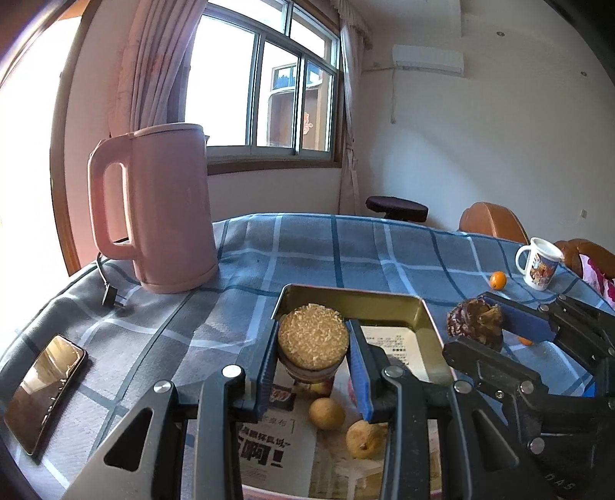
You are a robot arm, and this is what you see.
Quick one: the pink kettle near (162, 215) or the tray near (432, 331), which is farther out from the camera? For the tray near (432, 331) versus the pink kettle near (162, 215), the deeper object is the pink kettle.
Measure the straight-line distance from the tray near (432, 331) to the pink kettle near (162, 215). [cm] Taking depth into account, the tray near (432, 331) and the pink kettle near (162, 215) are 33.4cm apart.
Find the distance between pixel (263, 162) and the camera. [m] Seen from the camera, pixel (263, 162) lies at a depth of 1.375m.
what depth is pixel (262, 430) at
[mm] In camera coordinates, pixel (262, 430) has a depth of 135mm.
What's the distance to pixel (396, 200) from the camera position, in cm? Pixel (396, 200) has a depth from the camera of 225.0cm.
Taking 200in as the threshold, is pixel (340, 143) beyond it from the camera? Nope
